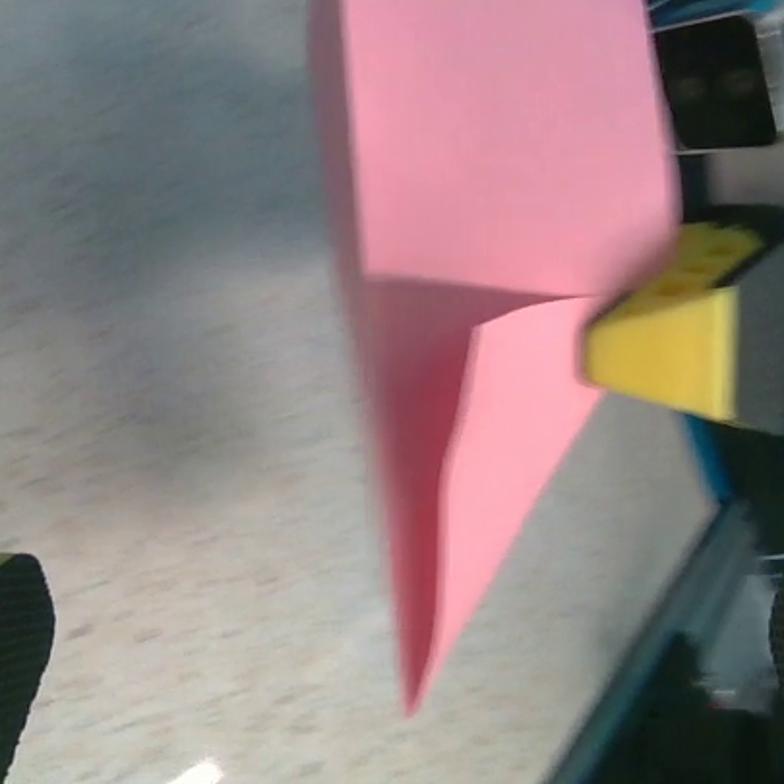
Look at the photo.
**Say the move that gets the fingers lined up with the paper at (x=500, y=163).**
2.2 cm to the right and 2.2 cm up

